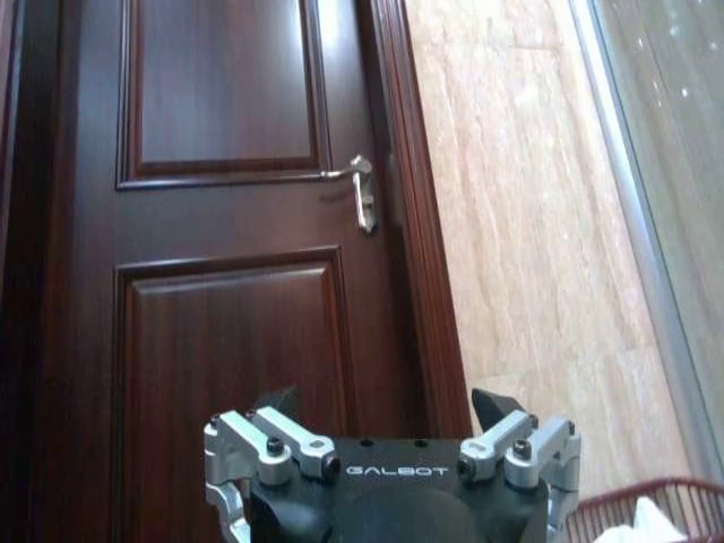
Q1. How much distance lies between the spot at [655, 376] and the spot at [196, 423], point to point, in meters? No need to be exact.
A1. about 0.92m

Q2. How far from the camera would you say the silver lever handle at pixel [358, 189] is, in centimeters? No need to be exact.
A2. about 82cm

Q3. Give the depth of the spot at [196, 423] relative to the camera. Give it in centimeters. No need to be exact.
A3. about 65cm

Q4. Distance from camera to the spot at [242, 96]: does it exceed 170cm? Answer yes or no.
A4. no

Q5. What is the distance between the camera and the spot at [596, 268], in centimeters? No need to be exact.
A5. about 81cm

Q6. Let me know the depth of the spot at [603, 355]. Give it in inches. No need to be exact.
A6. about 30in

